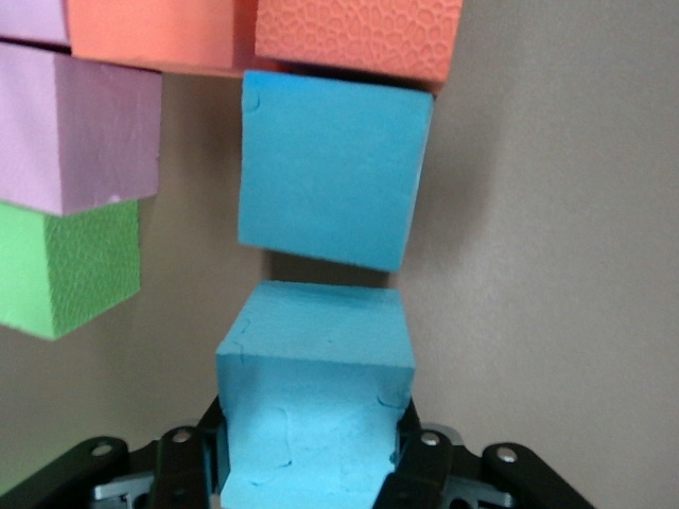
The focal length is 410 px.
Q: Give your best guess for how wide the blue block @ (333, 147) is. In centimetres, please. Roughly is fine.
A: ~6cm.
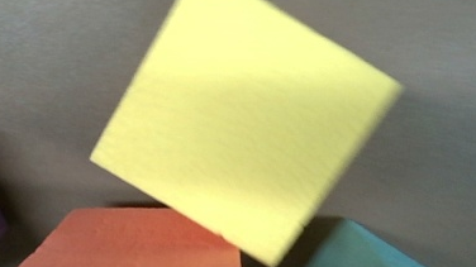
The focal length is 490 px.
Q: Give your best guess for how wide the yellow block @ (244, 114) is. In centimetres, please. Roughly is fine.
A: ~6cm.
